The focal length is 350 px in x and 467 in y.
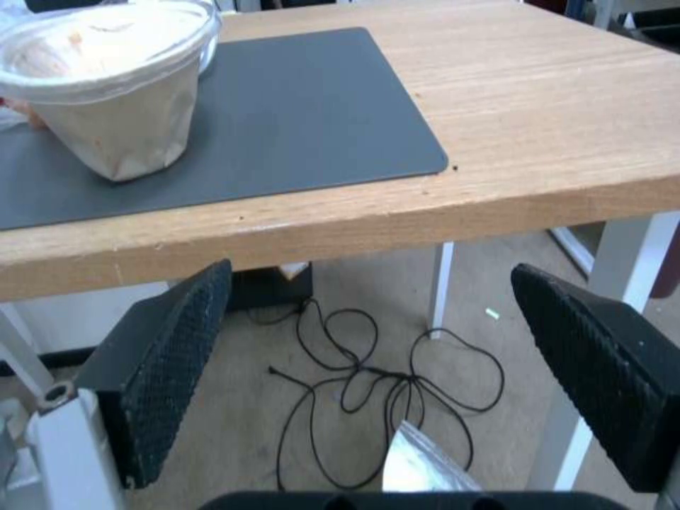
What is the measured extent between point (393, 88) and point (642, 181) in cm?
21.2

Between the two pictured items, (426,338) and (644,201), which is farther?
(426,338)

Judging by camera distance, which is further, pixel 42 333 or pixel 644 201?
pixel 42 333

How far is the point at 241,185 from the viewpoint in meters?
0.23

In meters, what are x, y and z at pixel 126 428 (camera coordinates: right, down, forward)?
(-0.043, 0.026, 0.069)

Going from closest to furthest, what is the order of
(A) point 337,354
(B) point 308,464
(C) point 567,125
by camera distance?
(C) point 567,125 < (B) point 308,464 < (A) point 337,354

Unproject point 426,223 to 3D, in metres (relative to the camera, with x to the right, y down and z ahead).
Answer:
(0.050, -0.014, 0.199)

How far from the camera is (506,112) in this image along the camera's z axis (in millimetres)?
279

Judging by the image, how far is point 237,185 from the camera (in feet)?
0.75

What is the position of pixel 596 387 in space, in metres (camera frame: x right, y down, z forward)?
(0.065, 0.025, 0.085)

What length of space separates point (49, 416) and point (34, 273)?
0.18 meters

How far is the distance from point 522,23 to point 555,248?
1.05 m

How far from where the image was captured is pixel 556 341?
0.10m

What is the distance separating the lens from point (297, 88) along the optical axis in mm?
360

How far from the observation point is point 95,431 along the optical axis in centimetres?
6.4

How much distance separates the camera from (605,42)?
395 mm

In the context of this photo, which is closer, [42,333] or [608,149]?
[608,149]

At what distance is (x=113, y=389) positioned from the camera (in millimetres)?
67

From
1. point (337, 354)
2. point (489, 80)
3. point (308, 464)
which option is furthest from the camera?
point (337, 354)

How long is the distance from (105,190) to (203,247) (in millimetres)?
96

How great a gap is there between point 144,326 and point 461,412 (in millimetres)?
959

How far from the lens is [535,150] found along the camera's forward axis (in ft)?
0.76

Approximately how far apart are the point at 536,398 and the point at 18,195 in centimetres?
107.5
